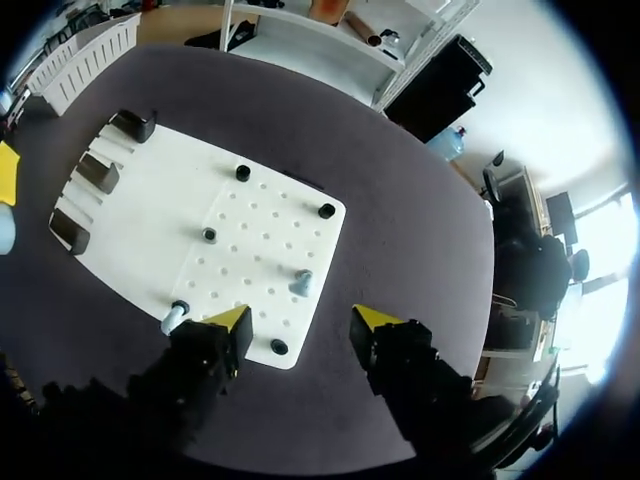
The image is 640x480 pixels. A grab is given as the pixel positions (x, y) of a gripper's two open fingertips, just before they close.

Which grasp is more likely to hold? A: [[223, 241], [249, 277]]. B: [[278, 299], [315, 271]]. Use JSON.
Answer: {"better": "B", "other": "misses"}

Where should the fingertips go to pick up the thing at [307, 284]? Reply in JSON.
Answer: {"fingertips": [[284, 268], [310, 302]]}

